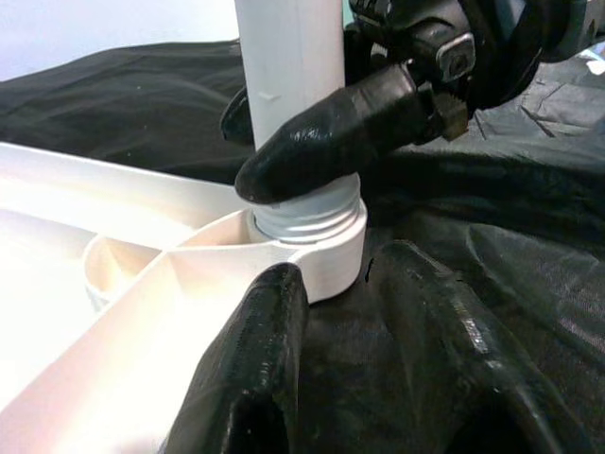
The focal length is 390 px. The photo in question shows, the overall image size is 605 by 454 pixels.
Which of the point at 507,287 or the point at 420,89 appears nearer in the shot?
the point at 420,89

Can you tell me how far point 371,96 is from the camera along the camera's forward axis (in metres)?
0.112

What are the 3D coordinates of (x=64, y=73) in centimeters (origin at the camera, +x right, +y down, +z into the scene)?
(-28.5, -18.3, 44.5)

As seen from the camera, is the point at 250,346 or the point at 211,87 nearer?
the point at 250,346

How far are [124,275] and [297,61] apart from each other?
10.9cm

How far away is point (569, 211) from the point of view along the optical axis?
19.1cm

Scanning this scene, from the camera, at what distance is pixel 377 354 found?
0.449 ft

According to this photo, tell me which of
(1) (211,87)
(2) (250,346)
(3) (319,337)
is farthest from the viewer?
(1) (211,87)

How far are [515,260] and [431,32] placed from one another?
10.6 cm

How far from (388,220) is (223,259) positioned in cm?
9.1

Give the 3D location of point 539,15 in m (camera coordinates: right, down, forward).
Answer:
(0.071, -0.065, 0.116)

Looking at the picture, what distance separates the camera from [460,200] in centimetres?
20.2

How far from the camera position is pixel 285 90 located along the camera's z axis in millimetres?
113

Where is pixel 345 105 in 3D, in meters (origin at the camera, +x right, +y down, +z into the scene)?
(0.011, -0.036, 0.111)

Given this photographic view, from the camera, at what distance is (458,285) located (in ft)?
0.237

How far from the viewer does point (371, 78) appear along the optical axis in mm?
114

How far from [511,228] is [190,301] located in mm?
151

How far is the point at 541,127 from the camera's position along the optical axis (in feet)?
0.845

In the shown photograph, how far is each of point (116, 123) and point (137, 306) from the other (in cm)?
24.1

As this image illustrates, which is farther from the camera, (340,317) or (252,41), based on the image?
(340,317)

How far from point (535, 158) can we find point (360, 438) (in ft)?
0.612

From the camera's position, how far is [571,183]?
0.667 ft

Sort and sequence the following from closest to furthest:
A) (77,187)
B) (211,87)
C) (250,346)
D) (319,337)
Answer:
(250,346)
(319,337)
(77,187)
(211,87)
